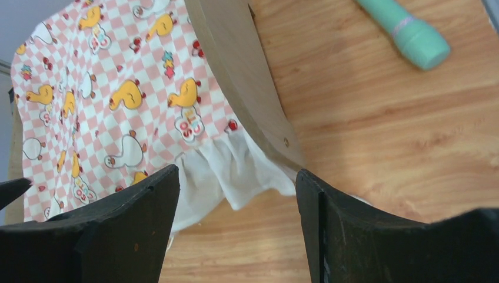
The white ruffle, as compared with the checkered cloth at (122, 101), is found further to the right in the image.
Vertical direction of the white ruffle from the checkered cloth at (122, 101) in the frame: down
